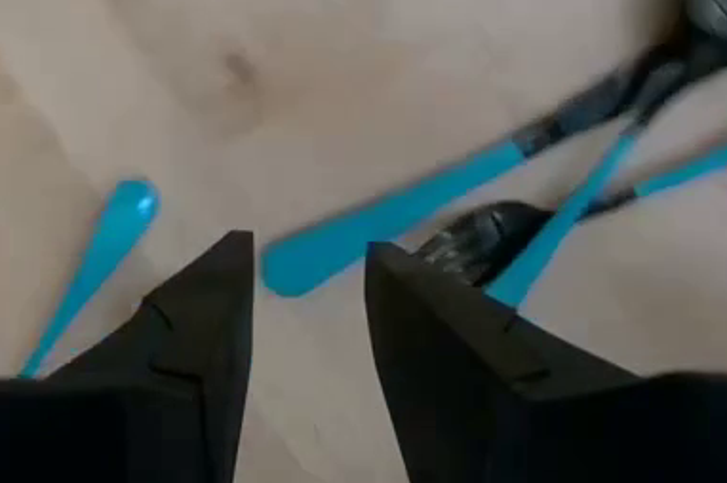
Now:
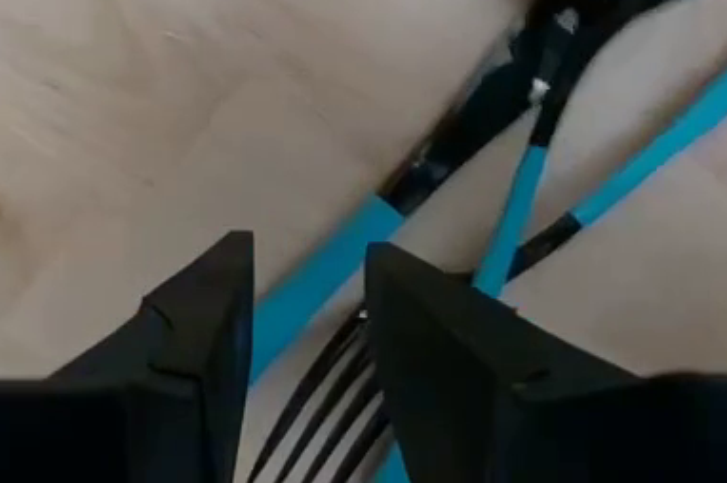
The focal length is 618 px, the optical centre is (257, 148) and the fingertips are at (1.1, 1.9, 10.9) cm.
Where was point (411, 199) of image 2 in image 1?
[530, 149]
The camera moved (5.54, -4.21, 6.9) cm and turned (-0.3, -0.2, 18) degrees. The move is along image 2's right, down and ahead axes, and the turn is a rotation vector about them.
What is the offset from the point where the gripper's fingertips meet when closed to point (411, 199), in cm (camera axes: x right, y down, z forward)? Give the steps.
Match in image 1: (530, 149)
Lens distortion: small
Without the rotation = (530, 149) rotated by (0.3, 0.2, -18) degrees = (519, 61)
Disparity in y = 61 − 199 = -138 px
Pixels from centre = 61 − 148 = -87 px
Depth = (focal length × move down − pixels from centre × move ahead) ÷ disparity = (618 × (-4.21) − (-87) × 6.9) ÷ (-138) = (-2601.78 − (-600.3)) ÷ (-138) = -2001.48 ÷ (-138) = 14.5 cm
Right of the camera = (x − centre x) × depth ÷ focal length = (411 − 257) × 14.5 ÷ 618 = 3.6 cm
Down from the camera = (y − centre y) × depth ÷ focal length = (199 − 148) × 14.5 ÷ 618 = 1.2 cm
From the fingertips = (right, down, depth) − fingertips = (3.6, 1.2, 14.5) − (1.1, 1.9, 10.9) = (2.5, -0.7, 3.6) cm
Would closing now pinch that exact spot? no
